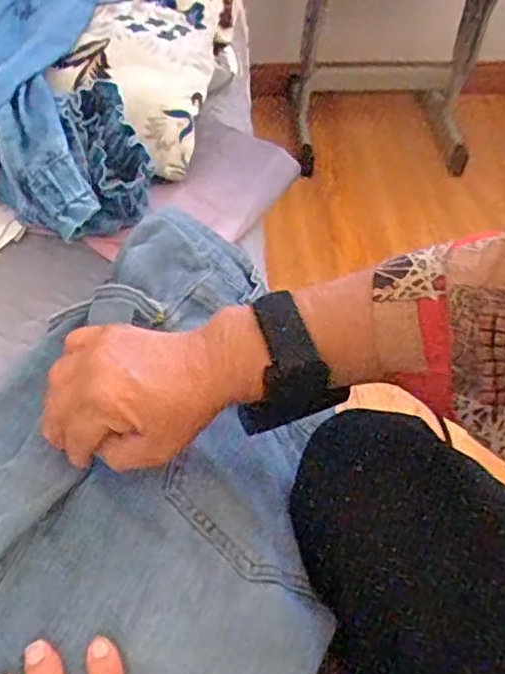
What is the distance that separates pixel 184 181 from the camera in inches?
24.38

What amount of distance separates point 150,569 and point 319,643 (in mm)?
108

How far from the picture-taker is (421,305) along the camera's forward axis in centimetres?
34.1

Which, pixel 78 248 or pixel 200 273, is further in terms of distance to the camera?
pixel 78 248

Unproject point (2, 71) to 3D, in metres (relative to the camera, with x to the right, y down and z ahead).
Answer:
(-0.238, -0.253, 0.580)

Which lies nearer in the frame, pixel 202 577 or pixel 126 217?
pixel 202 577

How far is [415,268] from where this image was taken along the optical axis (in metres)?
0.348

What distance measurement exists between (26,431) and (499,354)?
0.298 meters

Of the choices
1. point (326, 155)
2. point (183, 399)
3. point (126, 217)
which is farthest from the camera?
point (326, 155)

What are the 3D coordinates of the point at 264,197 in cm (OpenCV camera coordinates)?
(1.1, -14.2, 65.4)

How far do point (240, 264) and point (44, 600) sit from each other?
301 mm

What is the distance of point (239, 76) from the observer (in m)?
0.814

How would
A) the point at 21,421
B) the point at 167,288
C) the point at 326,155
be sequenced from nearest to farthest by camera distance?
1. the point at 21,421
2. the point at 167,288
3. the point at 326,155

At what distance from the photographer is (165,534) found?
383mm

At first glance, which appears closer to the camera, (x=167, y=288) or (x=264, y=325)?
(x=264, y=325)

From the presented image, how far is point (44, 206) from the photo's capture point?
49.6 cm

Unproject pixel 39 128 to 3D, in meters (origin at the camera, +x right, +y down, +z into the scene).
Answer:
(-0.173, -0.170, 0.501)

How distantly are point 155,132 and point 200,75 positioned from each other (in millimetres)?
103

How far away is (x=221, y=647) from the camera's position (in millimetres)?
367

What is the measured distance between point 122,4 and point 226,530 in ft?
1.857

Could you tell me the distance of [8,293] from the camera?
0.530m

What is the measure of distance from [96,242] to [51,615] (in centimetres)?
32.1

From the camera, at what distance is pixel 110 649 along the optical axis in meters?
0.352
